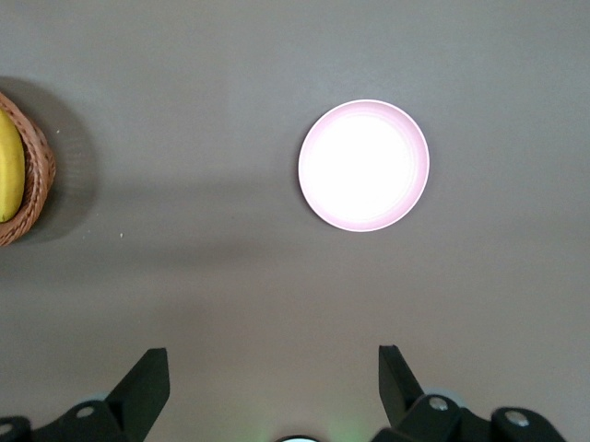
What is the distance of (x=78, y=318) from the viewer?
1.999 ft

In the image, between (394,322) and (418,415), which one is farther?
(394,322)

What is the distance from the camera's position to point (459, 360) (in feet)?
2.13

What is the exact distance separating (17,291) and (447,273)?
2.386 ft

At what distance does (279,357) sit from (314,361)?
64 millimetres

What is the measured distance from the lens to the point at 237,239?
0.58 meters

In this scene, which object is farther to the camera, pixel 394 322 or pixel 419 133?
pixel 394 322

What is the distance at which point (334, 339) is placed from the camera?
63.2cm

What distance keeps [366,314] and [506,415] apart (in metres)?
0.54

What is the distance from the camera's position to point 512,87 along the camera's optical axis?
53.5 centimetres

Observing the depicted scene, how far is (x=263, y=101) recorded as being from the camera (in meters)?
0.53

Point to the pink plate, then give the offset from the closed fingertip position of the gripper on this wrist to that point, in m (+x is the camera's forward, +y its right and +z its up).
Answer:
[364,166], offset (0.388, 0.115, 0.147)

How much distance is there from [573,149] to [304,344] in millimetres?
545

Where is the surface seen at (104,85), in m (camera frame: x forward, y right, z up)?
(0.520, -0.283, 0.202)

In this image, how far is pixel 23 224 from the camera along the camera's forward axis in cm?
49.9

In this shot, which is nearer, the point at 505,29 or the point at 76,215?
the point at 505,29

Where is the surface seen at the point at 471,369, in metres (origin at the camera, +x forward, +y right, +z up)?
(0.655, 0.323, -0.273)

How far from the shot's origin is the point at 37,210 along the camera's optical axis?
49.4cm
